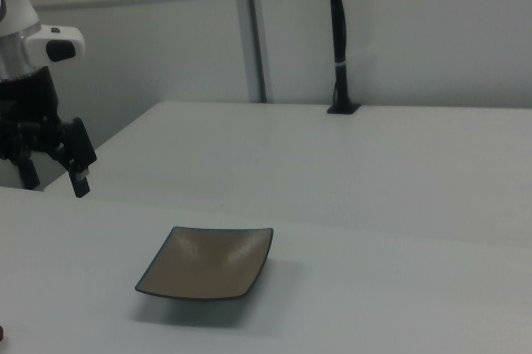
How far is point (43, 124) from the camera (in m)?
0.833
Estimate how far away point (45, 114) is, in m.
0.821
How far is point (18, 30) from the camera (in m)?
0.767
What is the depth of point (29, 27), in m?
0.772
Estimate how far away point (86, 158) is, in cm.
84.3
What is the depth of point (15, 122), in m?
0.818
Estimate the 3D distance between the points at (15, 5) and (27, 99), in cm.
10.7
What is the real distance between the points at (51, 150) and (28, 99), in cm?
6.9
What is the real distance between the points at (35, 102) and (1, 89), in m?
0.040
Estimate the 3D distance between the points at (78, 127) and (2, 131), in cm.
12.4
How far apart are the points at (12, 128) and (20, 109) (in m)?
0.067
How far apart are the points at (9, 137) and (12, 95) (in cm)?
11.4
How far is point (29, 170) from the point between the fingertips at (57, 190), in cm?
5.0
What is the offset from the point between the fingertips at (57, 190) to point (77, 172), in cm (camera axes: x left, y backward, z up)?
-3.7, 5.3, 1.8
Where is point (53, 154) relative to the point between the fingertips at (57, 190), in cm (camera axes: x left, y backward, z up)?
-0.8, 6.4, 3.9
